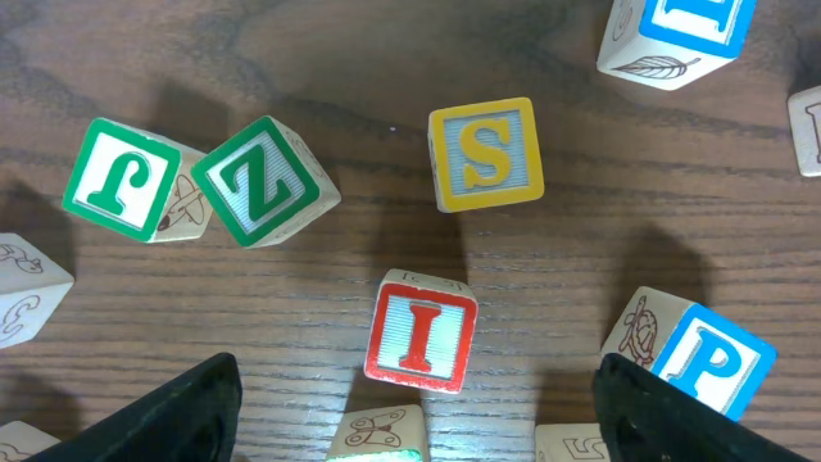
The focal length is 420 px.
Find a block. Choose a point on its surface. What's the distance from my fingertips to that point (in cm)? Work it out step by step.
Where the fingertips would meet: pixel (409, 379), depth ~ 9.5 cm
Block: pixel (482, 141), depth ~ 12.1 cm
Forward = object depth - fingertip depth = 12.1 - 9.5 = 2.6 cm
Right of the fingertips ~ 2.1 cm
Down from the fingertips ~ -6.0 cm
Distance = sqrt(forward**2 + right**2 + down**2) = sqrt(2.6**2 + 2.1**2 + (-6.0)**2) = 6.9 cm
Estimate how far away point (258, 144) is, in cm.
12.2
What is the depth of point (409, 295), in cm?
12.2
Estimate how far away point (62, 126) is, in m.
0.15
